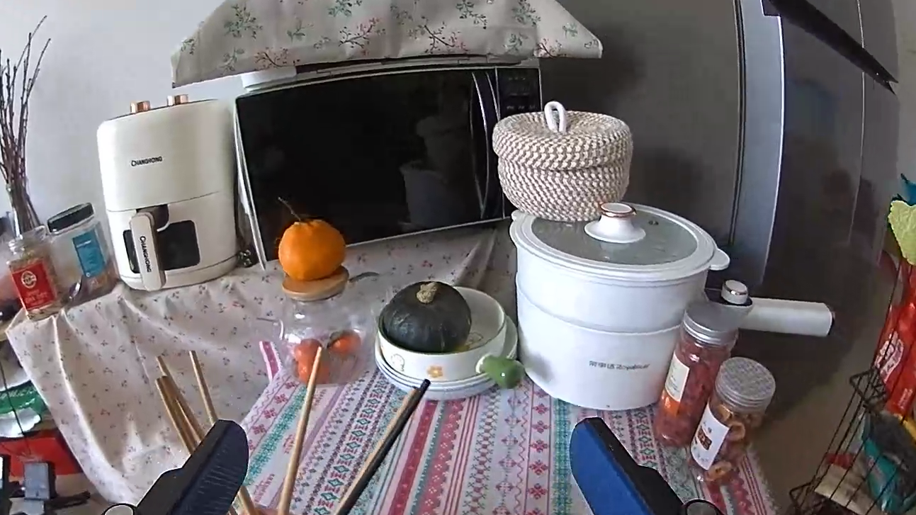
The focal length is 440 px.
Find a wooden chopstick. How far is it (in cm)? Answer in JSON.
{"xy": [386, 443], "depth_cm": 22.0}
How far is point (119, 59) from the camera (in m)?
0.635
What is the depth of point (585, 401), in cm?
43.0
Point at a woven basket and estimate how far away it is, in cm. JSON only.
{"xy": [563, 162], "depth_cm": 40.1}
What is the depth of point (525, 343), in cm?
48.1
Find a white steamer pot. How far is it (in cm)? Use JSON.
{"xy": [606, 290], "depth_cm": 35.9}
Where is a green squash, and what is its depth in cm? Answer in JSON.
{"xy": [426, 315], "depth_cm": 47.1}
